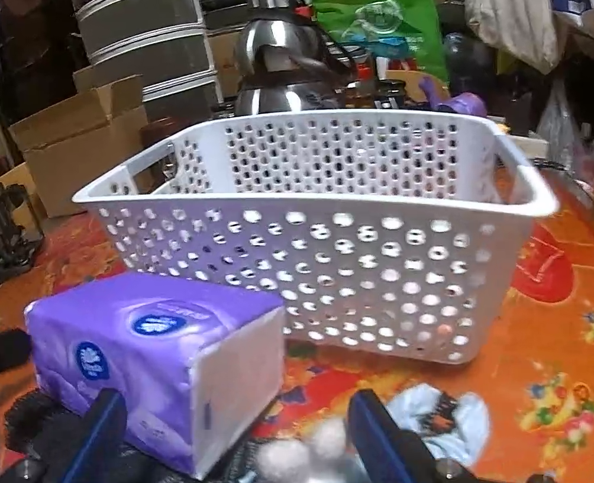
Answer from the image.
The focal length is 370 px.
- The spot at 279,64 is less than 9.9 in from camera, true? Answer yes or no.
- No
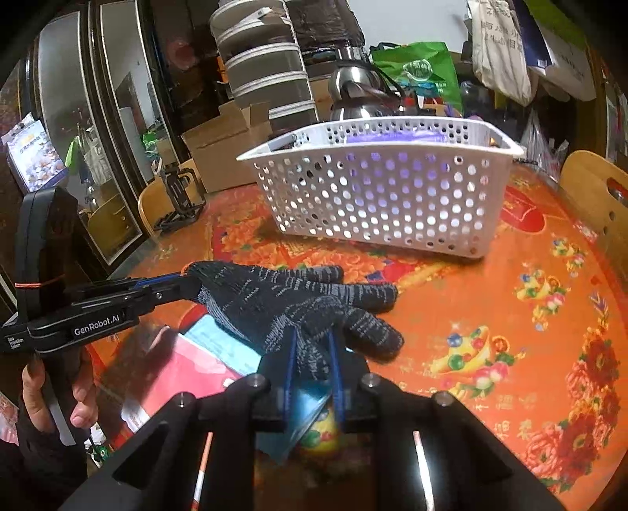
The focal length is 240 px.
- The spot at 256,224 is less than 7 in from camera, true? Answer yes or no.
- No
